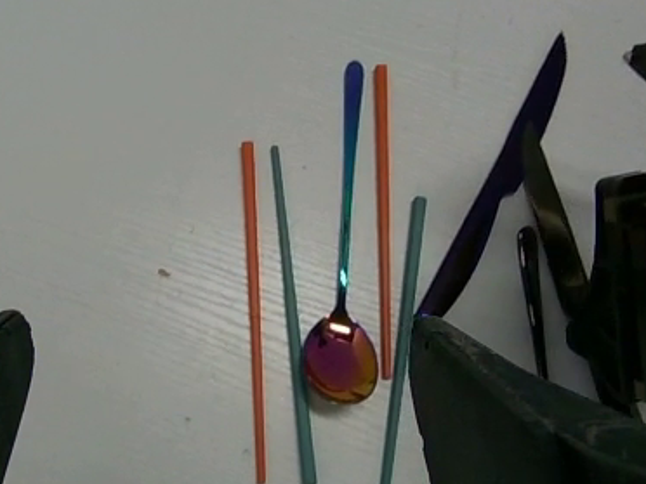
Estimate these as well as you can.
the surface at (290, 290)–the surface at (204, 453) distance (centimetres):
10
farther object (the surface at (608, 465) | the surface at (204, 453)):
surface at (204, 453)
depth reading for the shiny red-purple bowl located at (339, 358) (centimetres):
35
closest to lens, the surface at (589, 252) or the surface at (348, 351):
surface at (348, 351)
